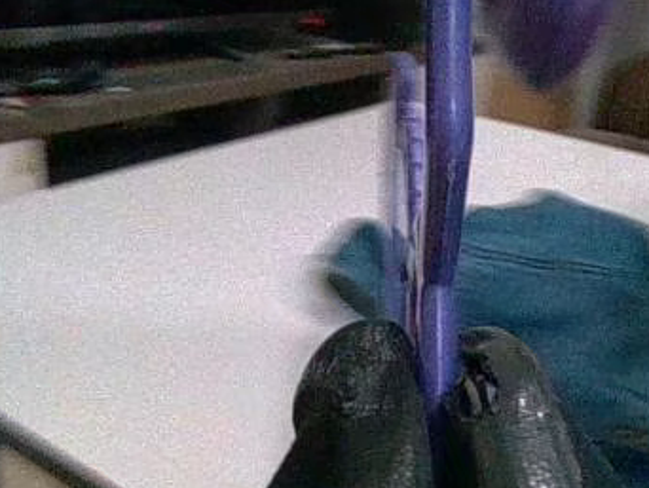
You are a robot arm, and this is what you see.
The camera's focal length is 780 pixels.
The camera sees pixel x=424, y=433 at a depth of 7 cm.
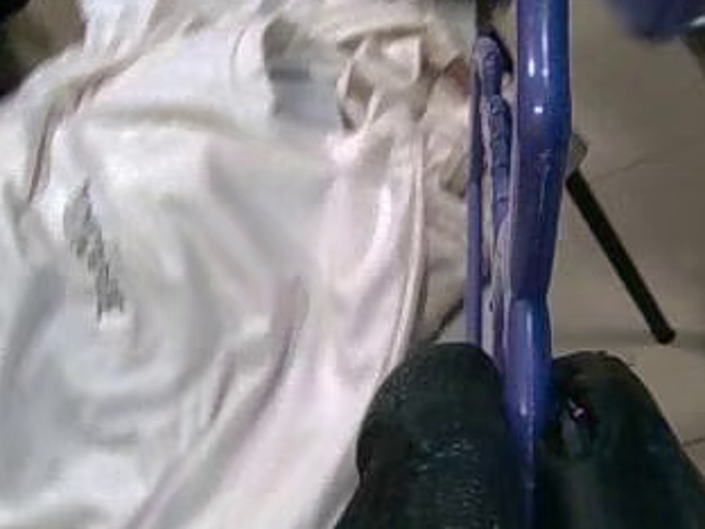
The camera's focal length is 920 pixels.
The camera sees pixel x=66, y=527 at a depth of 40 cm.
